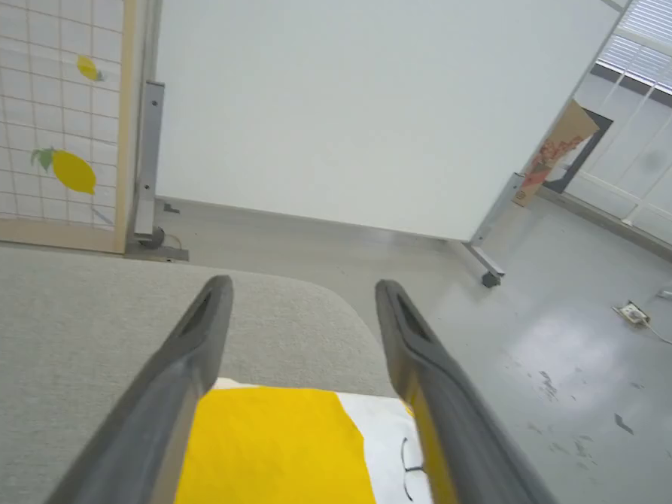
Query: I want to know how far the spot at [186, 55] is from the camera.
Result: 81 cm
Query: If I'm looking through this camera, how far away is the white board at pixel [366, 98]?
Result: 101 cm
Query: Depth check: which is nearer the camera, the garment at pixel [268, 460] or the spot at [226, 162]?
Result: The garment at pixel [268, 460]
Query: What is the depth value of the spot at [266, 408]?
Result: 25 cm
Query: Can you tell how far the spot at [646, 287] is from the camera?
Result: 188 cm
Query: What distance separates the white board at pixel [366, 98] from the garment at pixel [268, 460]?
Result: 96 cm
